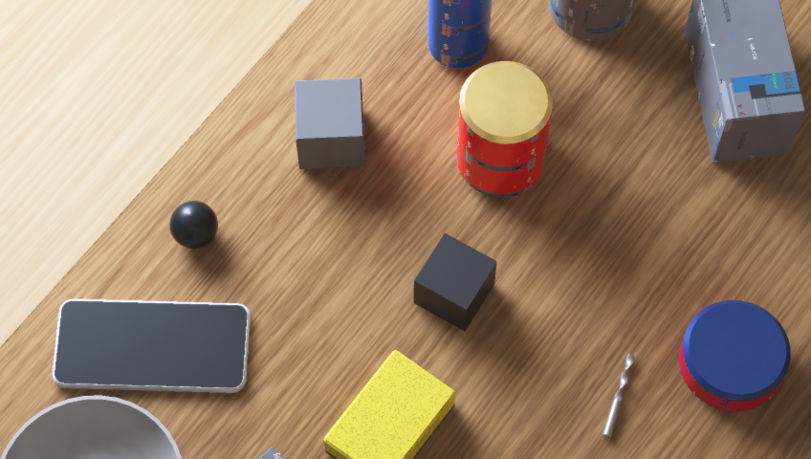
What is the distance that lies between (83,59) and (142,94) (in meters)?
0.088

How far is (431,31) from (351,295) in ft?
0.776

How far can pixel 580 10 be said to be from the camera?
5.359 ft

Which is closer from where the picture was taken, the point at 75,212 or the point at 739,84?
the point at 739,84

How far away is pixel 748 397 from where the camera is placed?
4.968 feet

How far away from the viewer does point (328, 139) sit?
62.29 inches

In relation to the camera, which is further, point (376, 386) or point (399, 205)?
point (399, 205)

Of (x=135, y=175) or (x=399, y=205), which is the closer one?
(x=399, y=205)

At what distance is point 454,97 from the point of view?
165.9 centimetres

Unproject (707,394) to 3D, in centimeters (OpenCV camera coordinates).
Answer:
(23.8, 13.0, 152.5)

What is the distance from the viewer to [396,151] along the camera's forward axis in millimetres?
1638

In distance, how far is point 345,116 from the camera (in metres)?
1.589

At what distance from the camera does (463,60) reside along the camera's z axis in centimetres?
165.3

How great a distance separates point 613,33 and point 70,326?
52.5 cm

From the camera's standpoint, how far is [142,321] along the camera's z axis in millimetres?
1568

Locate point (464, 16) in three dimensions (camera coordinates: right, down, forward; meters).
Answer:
(0.048, -0.174, 1.585)

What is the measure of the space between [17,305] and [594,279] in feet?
2.939
